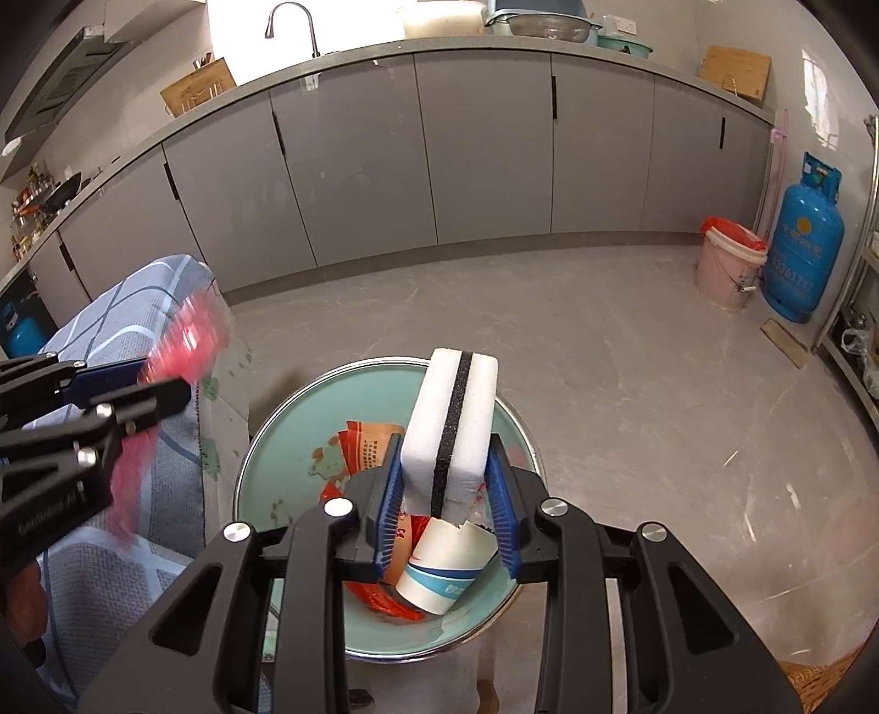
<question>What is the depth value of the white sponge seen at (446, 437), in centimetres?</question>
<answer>The white sponge seen at (446, 437) has a depth from the camera of 10.4 centimetres.</answer>
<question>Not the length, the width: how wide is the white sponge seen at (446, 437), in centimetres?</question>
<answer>Edge to edge, the white sponge seen at (446, 437) spans 2.6 centimetres.</answer>
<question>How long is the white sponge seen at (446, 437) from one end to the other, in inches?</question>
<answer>The overall length of the white sponge seen at (446, 437) works out to 2.5 inches.</answer>
